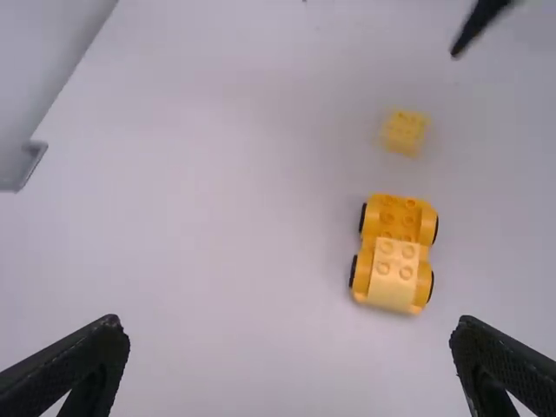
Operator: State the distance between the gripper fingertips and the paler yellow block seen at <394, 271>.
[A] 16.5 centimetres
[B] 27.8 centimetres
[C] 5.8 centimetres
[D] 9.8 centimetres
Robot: [A]
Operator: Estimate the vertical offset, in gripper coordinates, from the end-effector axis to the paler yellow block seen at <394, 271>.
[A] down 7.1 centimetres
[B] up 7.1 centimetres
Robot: [A]
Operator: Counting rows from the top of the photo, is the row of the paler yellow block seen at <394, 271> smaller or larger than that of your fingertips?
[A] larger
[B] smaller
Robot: [B]
